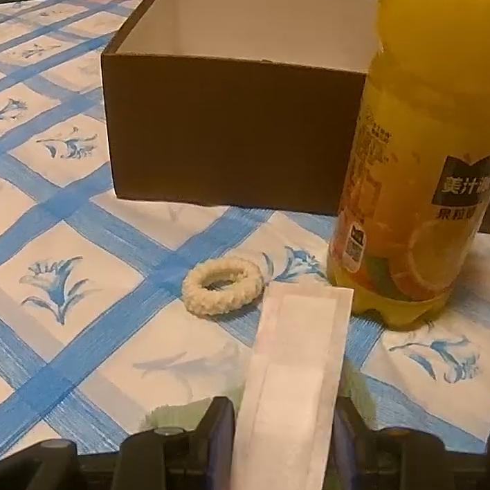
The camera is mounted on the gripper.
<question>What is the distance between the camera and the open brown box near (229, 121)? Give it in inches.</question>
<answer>12.8</answer>
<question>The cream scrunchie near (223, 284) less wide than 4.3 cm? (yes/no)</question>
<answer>no</answer>
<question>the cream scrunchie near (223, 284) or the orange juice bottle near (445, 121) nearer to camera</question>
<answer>orange juice bottle</answer>
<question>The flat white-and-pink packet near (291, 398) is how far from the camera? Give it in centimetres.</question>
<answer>15.0</answer>
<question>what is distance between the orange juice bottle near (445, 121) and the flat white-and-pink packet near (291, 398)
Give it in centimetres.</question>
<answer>15.3</answer>
